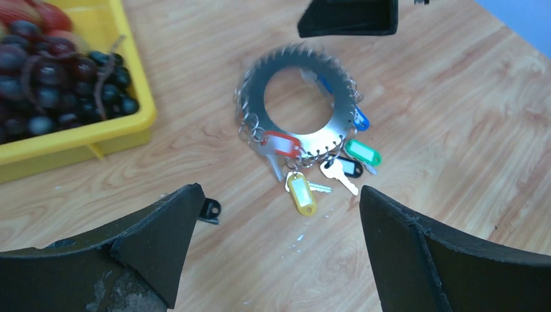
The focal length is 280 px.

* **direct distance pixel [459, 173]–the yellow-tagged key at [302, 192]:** 216 mm.
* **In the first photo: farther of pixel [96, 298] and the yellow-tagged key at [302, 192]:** The yellow-tagged key at [302, 192].
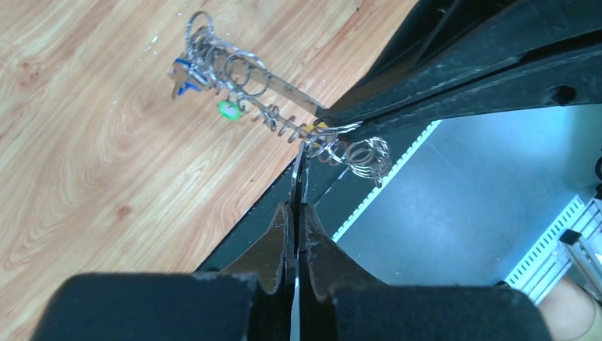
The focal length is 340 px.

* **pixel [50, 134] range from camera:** 349 mm.
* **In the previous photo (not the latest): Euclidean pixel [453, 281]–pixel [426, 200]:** 298 mm.
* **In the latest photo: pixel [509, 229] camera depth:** 596 mm.
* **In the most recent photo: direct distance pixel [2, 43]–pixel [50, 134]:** 92 mm.
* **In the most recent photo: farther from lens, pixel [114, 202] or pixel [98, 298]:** Pixel [114, 202].
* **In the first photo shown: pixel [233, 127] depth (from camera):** 331 mm.
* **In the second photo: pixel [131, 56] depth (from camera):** 356 mm.
